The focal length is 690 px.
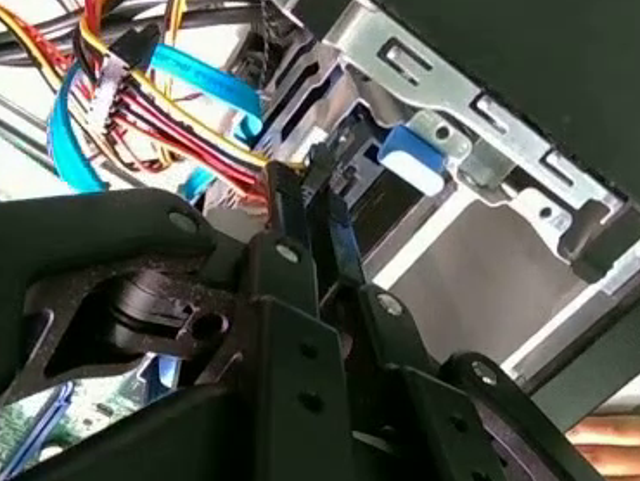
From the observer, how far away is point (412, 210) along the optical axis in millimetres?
183

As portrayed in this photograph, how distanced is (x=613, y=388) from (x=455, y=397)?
0.10 m

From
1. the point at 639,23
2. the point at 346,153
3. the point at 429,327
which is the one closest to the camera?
the point at 639,23

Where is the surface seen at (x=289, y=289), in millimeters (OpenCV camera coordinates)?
(-5, 8, 116)

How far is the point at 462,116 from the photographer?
15.6 cm

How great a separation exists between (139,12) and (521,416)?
184 millimetres

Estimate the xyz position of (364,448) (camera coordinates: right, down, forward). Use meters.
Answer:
(0.006, 0.029, 0.095)

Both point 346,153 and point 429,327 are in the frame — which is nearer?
point 346,153

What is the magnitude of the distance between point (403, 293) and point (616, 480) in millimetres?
206

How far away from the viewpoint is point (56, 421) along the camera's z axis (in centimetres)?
37.9

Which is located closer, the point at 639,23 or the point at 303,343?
the point at 303,343

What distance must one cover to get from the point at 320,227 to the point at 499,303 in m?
0.10

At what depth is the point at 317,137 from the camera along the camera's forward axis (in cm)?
17.8

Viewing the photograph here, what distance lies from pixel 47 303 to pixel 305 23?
0.08 metres

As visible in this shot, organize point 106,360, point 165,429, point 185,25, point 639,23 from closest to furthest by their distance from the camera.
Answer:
1. point 165,429
2. point 106,360
3. point 639,23
4. point 185,25

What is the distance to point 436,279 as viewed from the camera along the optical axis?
0.947ft

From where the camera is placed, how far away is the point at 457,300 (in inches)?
10.44

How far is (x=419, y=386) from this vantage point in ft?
0.34

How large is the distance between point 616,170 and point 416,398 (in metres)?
0.09

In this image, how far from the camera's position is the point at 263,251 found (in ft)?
0.41

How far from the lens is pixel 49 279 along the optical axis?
86 millimetres

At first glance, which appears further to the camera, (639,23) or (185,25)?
(185,25)

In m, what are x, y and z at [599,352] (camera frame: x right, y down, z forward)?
(0.072, 0.029, 0.184)
